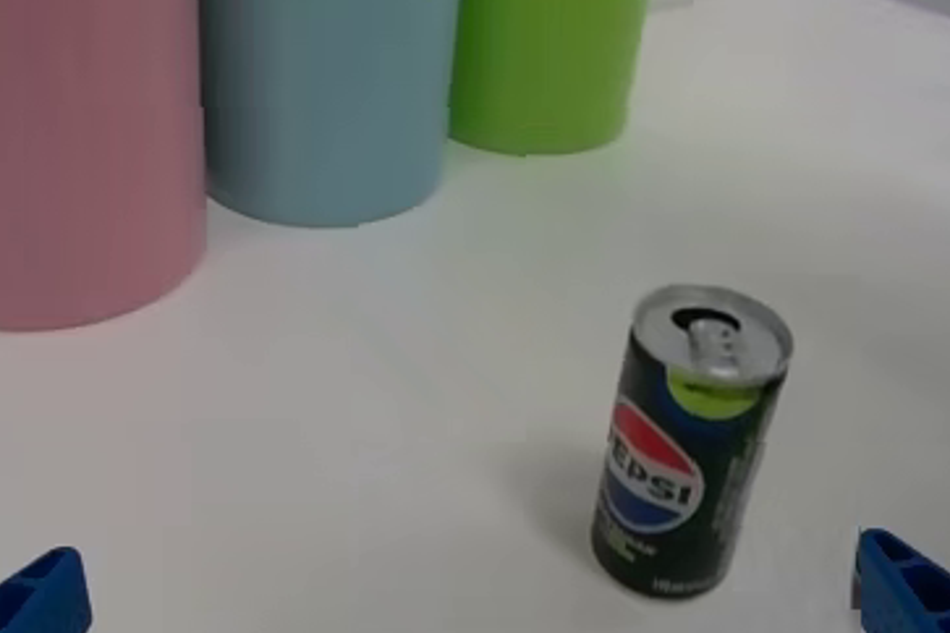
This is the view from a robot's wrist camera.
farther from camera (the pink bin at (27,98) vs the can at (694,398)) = pink bin
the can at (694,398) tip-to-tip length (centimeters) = 11.2
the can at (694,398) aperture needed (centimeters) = 4.8
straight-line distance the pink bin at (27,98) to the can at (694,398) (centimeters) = 29.4
